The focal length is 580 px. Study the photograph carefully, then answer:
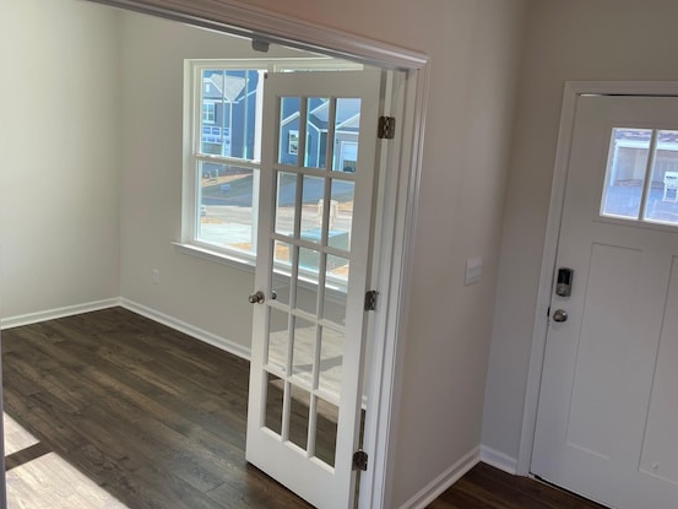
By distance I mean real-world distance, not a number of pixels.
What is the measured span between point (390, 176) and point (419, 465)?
1415mm

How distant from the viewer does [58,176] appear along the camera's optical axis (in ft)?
15.6

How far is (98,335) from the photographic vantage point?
182 inches

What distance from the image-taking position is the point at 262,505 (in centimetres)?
271

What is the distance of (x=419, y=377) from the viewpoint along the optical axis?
263cm

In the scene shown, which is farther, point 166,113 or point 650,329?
point 166,113

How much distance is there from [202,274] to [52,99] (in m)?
1.82

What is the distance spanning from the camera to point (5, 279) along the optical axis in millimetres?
4581

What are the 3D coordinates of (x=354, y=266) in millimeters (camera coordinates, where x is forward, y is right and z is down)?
(2393, 66, 50)

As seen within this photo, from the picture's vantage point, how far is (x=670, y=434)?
2.65 m

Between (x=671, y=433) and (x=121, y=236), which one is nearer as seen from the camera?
(x=671, y=433)

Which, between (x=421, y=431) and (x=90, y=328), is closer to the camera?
(x=421, y=431)

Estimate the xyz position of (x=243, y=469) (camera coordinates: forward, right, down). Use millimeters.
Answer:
(2979, -486, 1091)

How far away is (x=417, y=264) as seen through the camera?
243 centimetres

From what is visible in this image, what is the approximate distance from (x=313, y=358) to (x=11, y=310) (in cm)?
323

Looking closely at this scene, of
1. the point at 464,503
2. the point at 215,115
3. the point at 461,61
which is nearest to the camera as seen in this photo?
the point at 461,61

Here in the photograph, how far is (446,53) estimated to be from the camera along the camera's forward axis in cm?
232

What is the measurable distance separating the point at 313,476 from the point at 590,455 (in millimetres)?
1385

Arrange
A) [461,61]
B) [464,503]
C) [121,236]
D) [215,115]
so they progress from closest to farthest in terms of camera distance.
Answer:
[461,61], [464,503], [215,115], [121,236]

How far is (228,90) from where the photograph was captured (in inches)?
169

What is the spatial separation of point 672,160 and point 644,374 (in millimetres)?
984

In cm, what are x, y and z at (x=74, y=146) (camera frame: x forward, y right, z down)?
(480, -218, -89)

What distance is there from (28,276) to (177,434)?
2.32m
